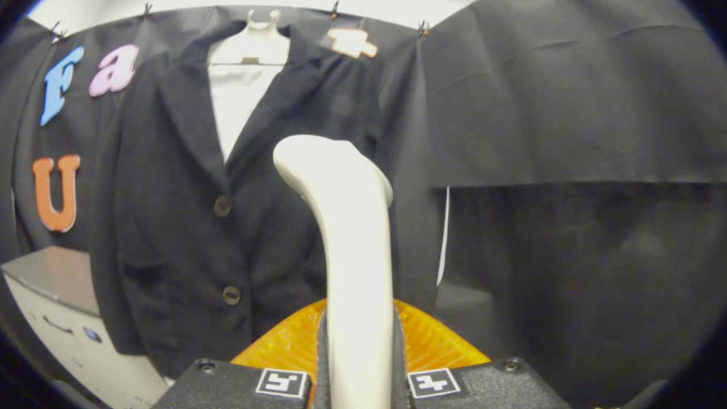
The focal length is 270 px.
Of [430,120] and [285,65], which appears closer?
[285,65]

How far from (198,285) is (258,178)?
16.9 centimetres

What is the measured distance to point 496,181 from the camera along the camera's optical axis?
0.62m

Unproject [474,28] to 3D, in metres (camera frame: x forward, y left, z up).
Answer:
(0.605, -0.346, 0.620)

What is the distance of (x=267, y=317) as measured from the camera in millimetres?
291

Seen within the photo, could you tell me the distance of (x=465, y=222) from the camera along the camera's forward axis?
0.84m

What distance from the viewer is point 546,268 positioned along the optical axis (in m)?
0.55

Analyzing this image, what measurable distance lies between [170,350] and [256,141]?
0.34 metres

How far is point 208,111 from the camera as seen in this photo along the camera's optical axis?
28.9 cm

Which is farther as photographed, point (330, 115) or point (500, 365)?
point (330, 115)

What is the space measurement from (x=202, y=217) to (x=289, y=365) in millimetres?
260

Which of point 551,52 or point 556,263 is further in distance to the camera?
point 556,263

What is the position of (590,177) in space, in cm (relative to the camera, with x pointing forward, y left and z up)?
(39.0, -45.4, 5.4)

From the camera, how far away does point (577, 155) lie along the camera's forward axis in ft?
1.34

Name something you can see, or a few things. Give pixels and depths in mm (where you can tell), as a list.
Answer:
- white hanger (252, 43)
- dark buttoned jacket (190, 223): 268 mm
- thin white cord (444, 240)
- white garment steamer (348, 257)

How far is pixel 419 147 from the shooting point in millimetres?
906

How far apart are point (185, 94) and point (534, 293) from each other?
0.88 m

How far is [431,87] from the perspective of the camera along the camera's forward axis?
83.5 cm
